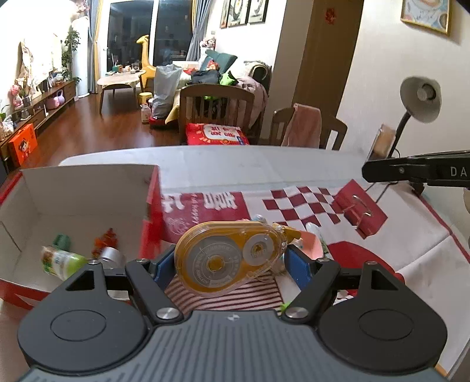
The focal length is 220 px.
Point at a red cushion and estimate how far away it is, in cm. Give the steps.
Location: (198, 133)
Endpoints: (186, 134), (243, 134)
Apparent size = 243 - 186 = 57 px
Actual size ~ 31.7 cm
Depth = focal length * actual size / apparent size = 220 * 31.7 / 57 = 122.4 cm
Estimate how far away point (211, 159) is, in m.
0.547
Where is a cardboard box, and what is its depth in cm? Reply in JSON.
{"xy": [79, 202], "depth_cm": 31.9}
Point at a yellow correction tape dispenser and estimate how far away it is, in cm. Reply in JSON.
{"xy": [217, 256], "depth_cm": 12.6}
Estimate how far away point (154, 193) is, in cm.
27.3
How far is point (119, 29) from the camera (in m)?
3.043
